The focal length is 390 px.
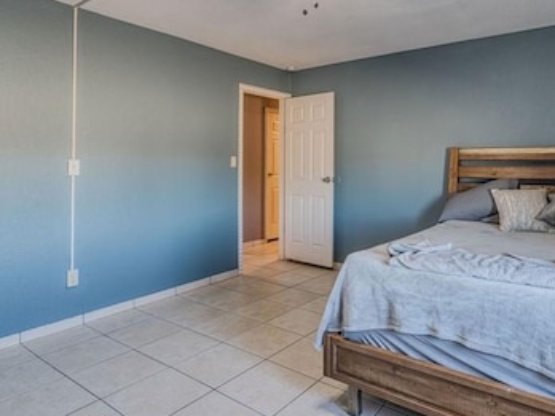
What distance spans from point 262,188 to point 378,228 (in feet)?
8.08

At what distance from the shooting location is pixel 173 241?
13.1ft

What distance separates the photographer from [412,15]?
115 inches

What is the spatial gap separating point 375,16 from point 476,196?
5.73 ft

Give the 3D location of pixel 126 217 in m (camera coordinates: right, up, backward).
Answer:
(-1.27, -0.05, -3.61)

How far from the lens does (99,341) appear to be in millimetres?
3094

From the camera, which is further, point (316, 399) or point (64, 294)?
point (64, 294)

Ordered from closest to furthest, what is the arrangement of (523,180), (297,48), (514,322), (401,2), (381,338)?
1. (514,322)
2. (381,338)
3. (401,2)
4. (523,180)
5. (297,48)

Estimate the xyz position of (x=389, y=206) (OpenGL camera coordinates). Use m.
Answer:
(1.25, 0.04, -4.22)

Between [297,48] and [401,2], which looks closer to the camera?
[401,2]

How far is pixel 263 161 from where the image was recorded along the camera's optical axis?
625 centimetres

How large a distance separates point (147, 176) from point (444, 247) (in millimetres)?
2693

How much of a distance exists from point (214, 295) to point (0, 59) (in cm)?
255

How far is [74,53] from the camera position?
314 centimetres

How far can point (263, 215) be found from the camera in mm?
6407

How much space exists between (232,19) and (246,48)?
2.78 feet

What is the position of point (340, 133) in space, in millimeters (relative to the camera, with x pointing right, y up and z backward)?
(777, 915, -4568)

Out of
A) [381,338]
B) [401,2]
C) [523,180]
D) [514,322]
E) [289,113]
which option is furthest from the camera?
[289,113]

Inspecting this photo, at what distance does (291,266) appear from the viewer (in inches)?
194

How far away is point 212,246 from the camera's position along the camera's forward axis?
435 centimetres

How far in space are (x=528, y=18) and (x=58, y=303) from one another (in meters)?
4.35

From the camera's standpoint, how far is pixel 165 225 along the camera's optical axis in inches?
153

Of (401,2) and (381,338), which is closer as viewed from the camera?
(381,338)
